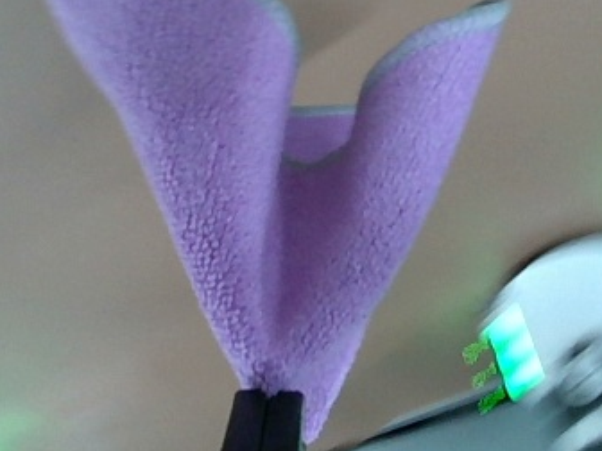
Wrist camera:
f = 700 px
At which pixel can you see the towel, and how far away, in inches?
column 258, row 215, 6.5in
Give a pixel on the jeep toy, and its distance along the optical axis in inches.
I can't tell, because I don't see any jeep toy.
